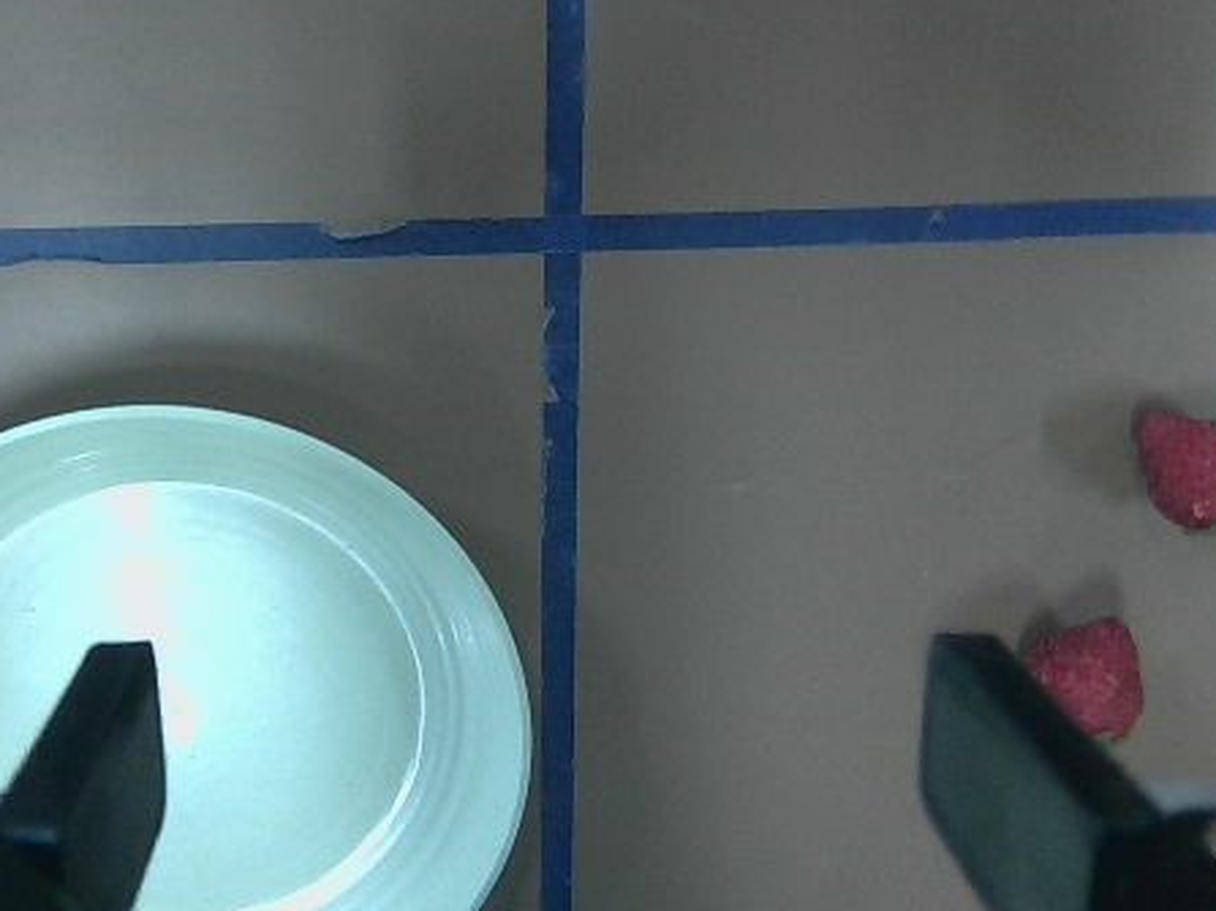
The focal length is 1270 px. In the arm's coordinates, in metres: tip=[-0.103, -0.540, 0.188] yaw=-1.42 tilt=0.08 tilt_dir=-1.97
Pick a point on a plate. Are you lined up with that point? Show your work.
Plate: pixel (346, 705)
Going straight down, the gripper lands at: (459, 337)
Error right in the image ≈ -0.033 m
Error up in the image ≈ -0.106 m
Image right, in the arm's axes = (cos(yaw), sin(yaw)) = (cos(-1.42), sin(-1.42)) = (0.150, -0.989)
Image up, in the arm's axes = (-sin(yaw), cos(yaw)) = (0.989, 0.150)
Move = error right × image right + error up × image up = -0.033 × (0.150, -0.989) + (-0.106) × (0.989, 0.150) = (-0.110, 0.017) m
Target = tip + move = (-0.103, -0.540) + (-0.110, 0.017) = (-0.213, -0.523) m
Distance to move = √((-0.110)² + 0.017²) = 0.111 m
Lined up (within 0.02 m)? 0.111 ≥ 0.02, so no
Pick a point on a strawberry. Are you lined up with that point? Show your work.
Strawberry: pixel (1209, 474)
Going straight down, the gripper lands at: (459, 337)
Error right in the image ≈ 0.199 m
Error up in the image ≈ -0.038 m
Image right, in the arm's axes = (cos(yaw), sin(yaw)) = (cos(-1.42), sin(-1.42)) = (0.150, -0.989)
Image up, in the arm's axes = (-sin(yaw), cos(yaw)) = (0.989, 0.150)
Move = error right × image right + error up × image up = 0.199 × (0.150, -0.989) + (-0.038) × (0.989, 0.150) = (-0.008, -0.203) m
Target = tip + move = (-0.103, -0.540) + (-0.008, -0.203) = (-0.111, -0.743) m
Distance to move = √((-0.008)² + (-0.203)²) = 0.203 m
Lined up (within 0.02 m)? 0.203 ≥ 0.02, so no
